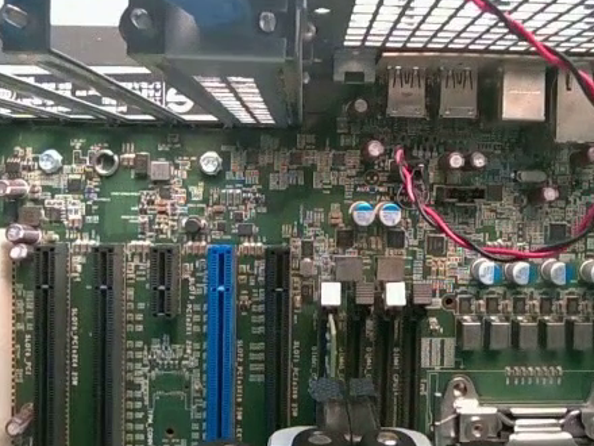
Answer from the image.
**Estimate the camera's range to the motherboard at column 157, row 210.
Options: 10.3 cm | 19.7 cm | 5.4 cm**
19.7 cm

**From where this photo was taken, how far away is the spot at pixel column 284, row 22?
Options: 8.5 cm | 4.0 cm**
8.5 cm

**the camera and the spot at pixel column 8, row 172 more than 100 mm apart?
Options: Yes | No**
Yes

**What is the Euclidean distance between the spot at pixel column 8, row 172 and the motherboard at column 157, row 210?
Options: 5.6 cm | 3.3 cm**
5.6 cm

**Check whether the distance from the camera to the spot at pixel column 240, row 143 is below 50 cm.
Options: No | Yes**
Yes

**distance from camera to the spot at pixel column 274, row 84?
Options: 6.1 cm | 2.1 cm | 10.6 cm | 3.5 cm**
10.6 cm

